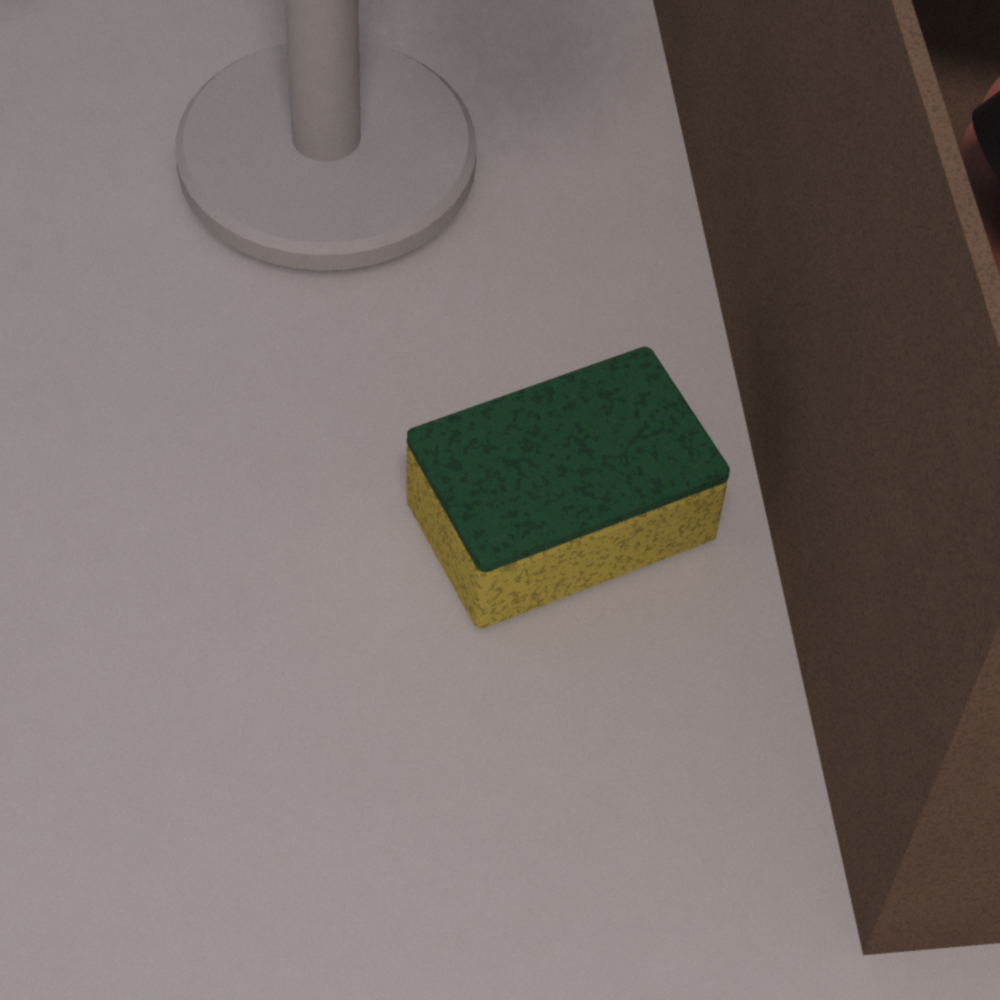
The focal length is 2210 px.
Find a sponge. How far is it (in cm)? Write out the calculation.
Position in the image: (564, 485)
Endpoints: (425, 536), (704, 429)
Span in pixels = sqrt((704 - 425)^2 + (536 - 429)^2) = 299 px
True span: about 9.4 cm
Distance = focal length * true span / span in pixels = 2210 * 9.4 / 299 = 69.5 cm
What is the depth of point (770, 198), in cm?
67.8
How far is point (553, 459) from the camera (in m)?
0.677
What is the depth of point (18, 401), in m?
0.731
